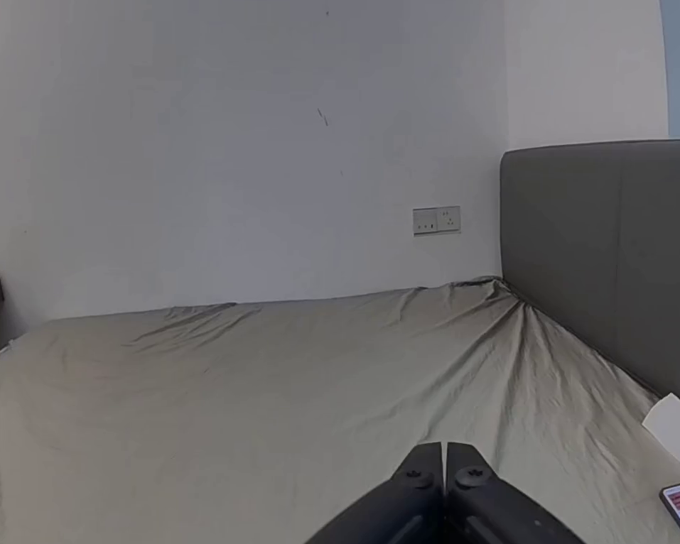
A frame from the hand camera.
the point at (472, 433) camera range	63 cm
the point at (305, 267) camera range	149 cm
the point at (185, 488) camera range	59 cm
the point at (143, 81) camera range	134 cm
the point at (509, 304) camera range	122 cm
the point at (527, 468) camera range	52 cm
